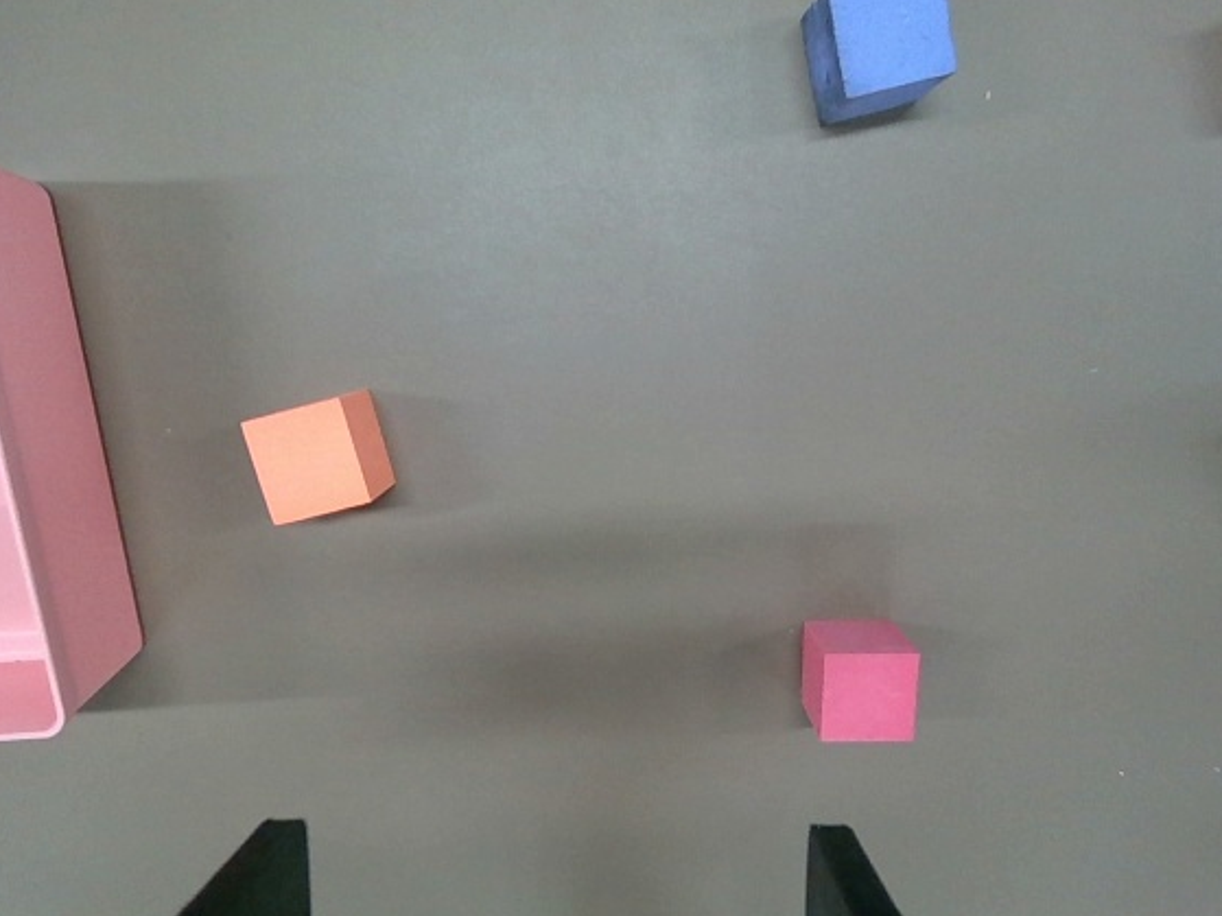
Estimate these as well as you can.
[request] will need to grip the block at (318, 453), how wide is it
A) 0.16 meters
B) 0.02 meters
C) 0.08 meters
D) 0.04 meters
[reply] C
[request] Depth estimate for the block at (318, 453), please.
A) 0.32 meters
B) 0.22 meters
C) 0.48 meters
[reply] C
